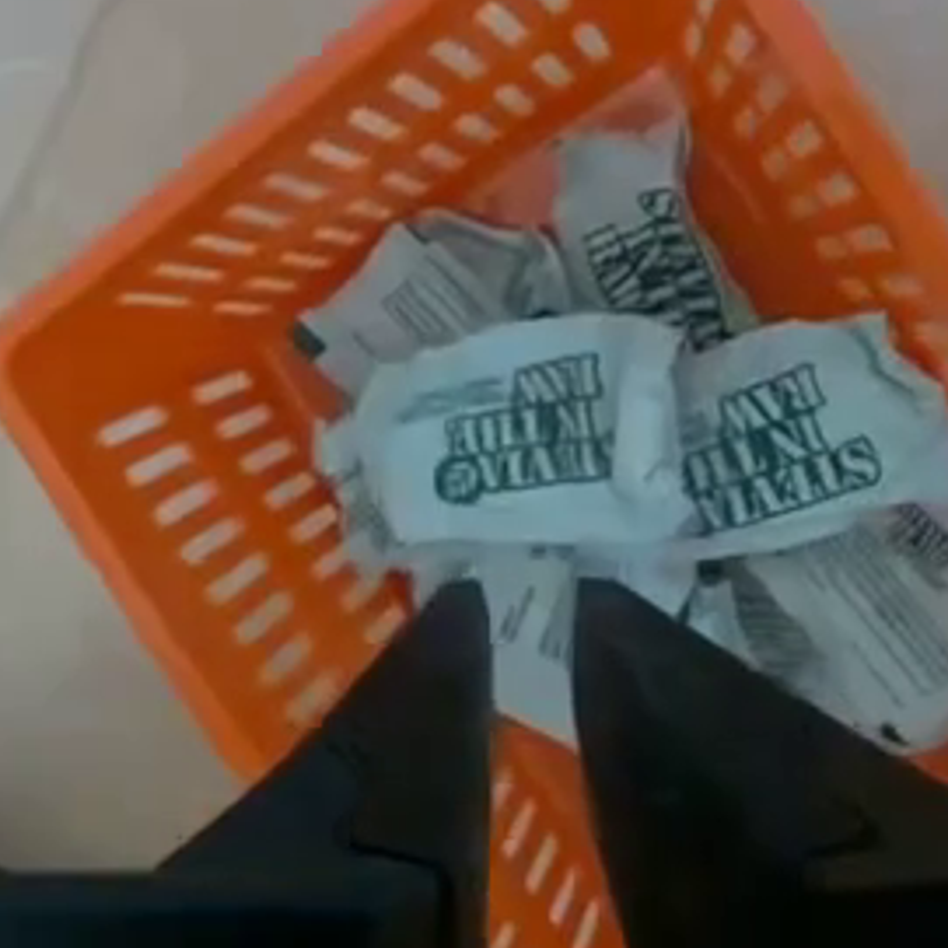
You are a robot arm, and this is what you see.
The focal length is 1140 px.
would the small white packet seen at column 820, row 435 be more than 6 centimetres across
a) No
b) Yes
a)

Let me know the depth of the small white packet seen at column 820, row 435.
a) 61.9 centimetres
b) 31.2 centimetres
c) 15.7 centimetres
c)

